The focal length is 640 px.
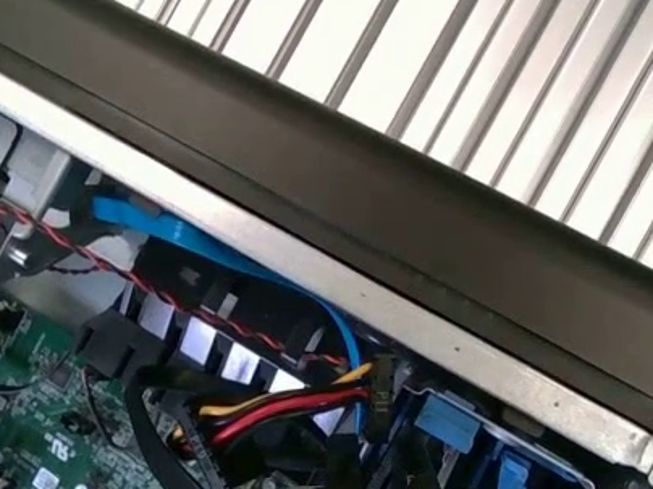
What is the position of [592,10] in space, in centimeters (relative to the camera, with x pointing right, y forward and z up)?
(14.3, 34.5, 12.5)

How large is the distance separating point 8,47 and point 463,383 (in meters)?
0.173

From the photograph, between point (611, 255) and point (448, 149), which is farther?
point (448, 149)

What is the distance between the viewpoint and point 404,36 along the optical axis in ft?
1.189

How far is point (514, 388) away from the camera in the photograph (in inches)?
6.26

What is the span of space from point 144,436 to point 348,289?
0.218 feet

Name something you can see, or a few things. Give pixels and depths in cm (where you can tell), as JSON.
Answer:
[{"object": "disk", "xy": [459, 428], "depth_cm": 17.1}, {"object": "flat blue cable", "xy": [186, 233]}, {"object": "case", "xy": [298, 160], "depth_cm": 17.7}]

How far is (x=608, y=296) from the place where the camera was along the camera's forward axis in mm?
158

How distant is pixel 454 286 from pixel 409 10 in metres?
0.246

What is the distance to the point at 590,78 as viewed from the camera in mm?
340

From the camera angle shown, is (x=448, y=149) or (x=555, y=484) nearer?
(x=555, y=484)

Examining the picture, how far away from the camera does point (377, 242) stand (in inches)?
6.65

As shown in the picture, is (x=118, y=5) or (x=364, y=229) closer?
(x=364, y=229)

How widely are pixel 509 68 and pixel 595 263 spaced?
0.215 meters

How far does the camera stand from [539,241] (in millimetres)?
163

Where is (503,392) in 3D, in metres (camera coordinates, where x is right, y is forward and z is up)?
(0.045, 0.159, -0.038)

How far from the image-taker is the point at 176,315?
256 millimetres

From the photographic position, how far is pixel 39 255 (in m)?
0.211
